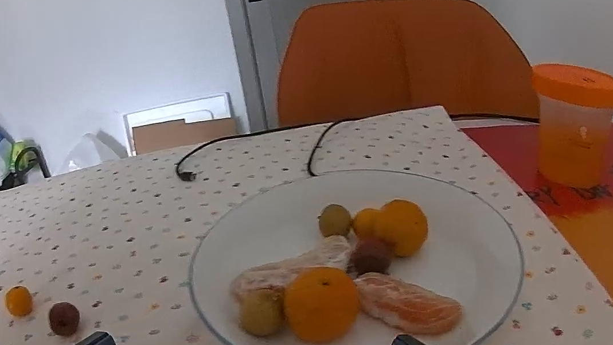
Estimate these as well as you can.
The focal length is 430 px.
Jaw opening for the small orange fruit at pixel 322,299? Use a full sentence. The estimated width of the small orange fruit at pixel 322,299 is 0.041 meters.
The white plate at pixel 472,260 or the green-brown fruit at pixel 335,221, farther from camera? Use a full sentence. Depth comparison of the white plate at pixel 472,260 and the green-brown fruit at pixel 335,221: the farther is the green-brown fruit.
What distance is the small orange fruit at pixel 322,299 from the camera at? Use a full sentence. The camera sees the small orange fruit at pixel 322,299 at a depth of 0.221 meters.
Where along the depth axis is the frosted plastic cup at pixel 580,99, counting from the camera? Use a full sentence. In camera coordinates, the frosted plastic cup at pixel 580,99 has a depth of 0.282 meters.
